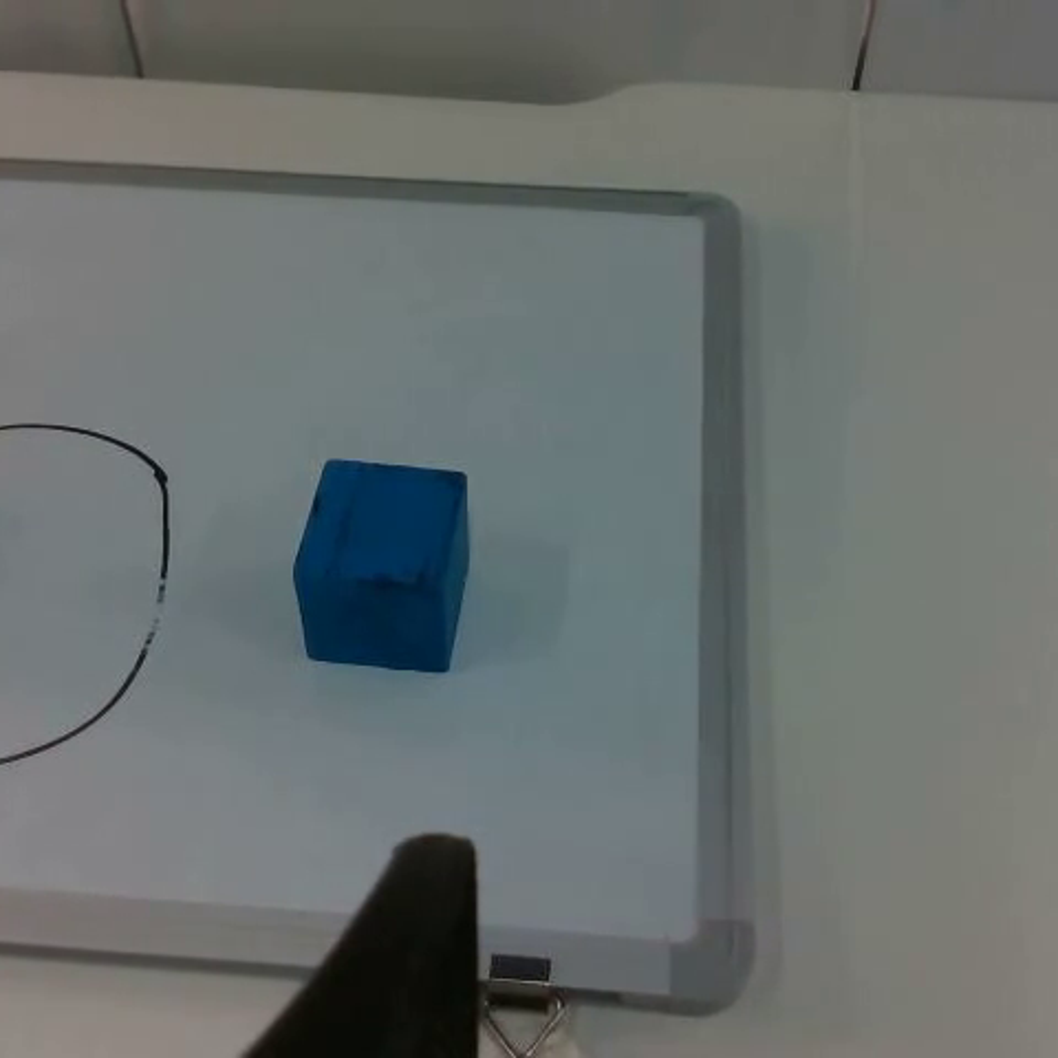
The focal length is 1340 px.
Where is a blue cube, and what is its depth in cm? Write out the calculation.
Location: (386, 565)
Opposite edges: (371, 667), (391, 465)
Apparent span = √((391 - 371)² + (667 - 465)²) = 203 px
Physical span ≈ 6.9 cm
Depth = focal length × physical span / apparent span = 1340 × 6.9 / 203 = 45.5 cm
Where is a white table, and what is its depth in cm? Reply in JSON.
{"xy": [1001, 554], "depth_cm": 50.0}
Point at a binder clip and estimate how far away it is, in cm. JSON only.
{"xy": [521, 979], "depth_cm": 38.4}
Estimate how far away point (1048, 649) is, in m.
0.472
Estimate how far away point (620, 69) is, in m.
0.736
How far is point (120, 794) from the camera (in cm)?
42.9
